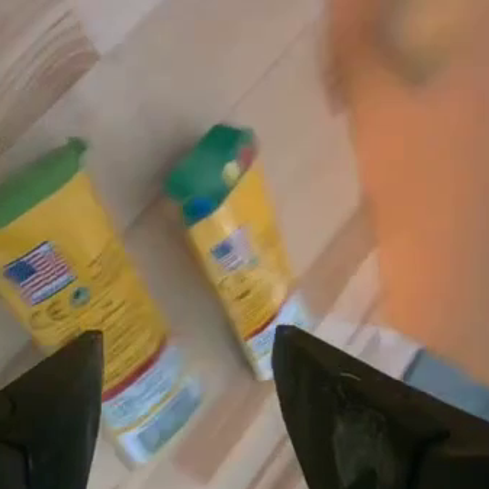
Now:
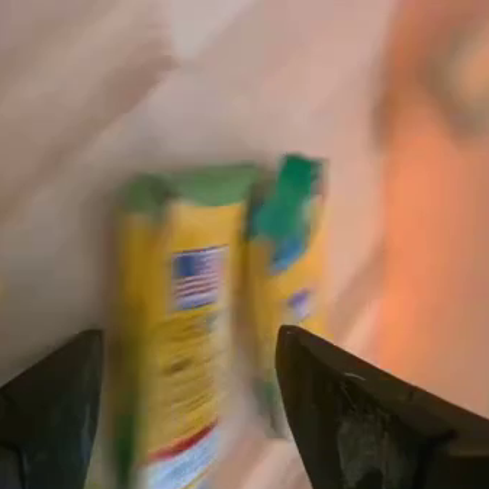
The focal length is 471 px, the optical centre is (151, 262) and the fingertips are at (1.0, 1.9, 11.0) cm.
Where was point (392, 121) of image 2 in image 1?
[346, 80]
